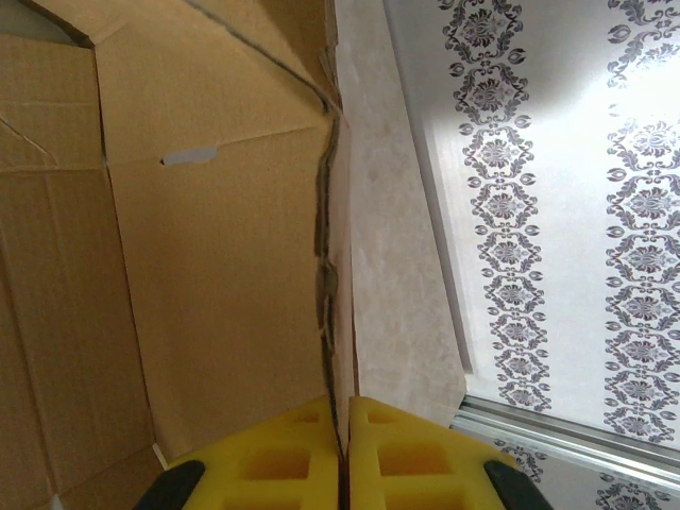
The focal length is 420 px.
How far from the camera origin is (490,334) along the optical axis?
56.2 cm

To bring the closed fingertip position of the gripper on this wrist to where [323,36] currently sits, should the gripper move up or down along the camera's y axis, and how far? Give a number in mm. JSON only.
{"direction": "up", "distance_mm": 89}

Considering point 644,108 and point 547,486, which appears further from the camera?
point 547,486

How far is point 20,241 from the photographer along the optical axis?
17.1 cm

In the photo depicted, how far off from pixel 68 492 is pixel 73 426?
0.031 metres

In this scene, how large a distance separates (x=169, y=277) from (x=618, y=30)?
1.236 feet

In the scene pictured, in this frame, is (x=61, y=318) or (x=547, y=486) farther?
(x=547, y=486)

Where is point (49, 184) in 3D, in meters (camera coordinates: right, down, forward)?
(-0.125, -0.032, 0.177)

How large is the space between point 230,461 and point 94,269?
0.541ft

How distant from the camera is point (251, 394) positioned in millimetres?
161

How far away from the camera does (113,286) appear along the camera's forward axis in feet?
0.660

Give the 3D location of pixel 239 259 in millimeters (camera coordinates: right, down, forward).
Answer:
(-36, 0, 151)

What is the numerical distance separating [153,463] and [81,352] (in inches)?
2.94

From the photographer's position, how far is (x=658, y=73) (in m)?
0.327

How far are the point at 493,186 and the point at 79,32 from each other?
0.390 metres

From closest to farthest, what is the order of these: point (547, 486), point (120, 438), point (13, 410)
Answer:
point (13, 410) → point (120, 438) → point (547, 486)

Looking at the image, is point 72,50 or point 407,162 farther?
point 407,162

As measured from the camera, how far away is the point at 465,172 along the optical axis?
458 millimetres

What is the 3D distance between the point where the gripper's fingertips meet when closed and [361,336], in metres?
0.287

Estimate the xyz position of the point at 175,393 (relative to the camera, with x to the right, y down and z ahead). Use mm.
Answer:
(-79, 65, 200)

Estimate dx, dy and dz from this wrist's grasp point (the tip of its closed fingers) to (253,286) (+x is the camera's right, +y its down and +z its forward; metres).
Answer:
(-0.032, -0.026, 0.057)

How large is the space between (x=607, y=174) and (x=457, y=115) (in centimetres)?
15.2

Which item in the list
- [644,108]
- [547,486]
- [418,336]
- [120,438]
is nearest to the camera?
[120,438]

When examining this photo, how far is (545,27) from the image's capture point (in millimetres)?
348

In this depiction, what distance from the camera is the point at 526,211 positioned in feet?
1.461

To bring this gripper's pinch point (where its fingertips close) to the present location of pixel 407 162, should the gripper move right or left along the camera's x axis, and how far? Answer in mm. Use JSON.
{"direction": "right", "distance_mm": 67}

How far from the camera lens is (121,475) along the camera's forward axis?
0.687 ft
